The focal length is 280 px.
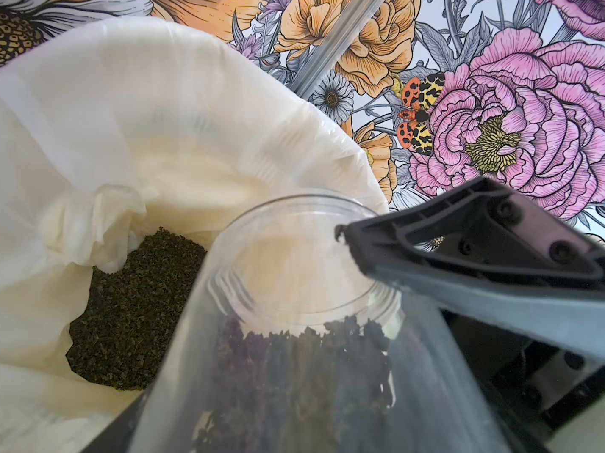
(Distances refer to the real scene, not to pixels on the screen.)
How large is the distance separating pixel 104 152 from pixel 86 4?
0.23 meters

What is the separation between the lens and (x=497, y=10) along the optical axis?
0.45 m

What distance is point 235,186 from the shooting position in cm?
33.1

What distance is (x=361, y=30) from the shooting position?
610mm

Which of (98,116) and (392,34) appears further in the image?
(392,34)

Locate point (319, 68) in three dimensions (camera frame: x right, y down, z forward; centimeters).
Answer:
(4.3, -36.5, 69.3)

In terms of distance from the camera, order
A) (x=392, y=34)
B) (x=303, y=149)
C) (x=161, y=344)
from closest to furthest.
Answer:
(x=303, y=149) < (x=161, y=344) < (x=392, y=34)

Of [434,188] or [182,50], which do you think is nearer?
[182,50]

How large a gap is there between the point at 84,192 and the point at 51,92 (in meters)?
0.06

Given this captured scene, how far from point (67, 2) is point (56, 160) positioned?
0.25m

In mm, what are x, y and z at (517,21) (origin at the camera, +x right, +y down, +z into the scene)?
(353, -316, 443)

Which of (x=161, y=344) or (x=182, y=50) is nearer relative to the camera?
(x=182, y=50)

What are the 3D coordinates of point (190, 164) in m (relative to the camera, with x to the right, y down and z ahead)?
(-0.120, -0.063, 0.314)

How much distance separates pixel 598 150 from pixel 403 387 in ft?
2.00

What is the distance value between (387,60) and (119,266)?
0.60 m

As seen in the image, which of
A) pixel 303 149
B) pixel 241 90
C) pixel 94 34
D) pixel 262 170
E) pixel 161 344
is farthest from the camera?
pixel 161 344

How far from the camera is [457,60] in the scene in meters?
0.52

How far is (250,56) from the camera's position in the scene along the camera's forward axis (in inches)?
21.28

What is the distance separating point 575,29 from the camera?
0.40m

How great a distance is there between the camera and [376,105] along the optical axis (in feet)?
2.13

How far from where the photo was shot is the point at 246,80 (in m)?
0.23

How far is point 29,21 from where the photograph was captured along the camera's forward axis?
29.4 cm

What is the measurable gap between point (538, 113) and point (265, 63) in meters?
0.52
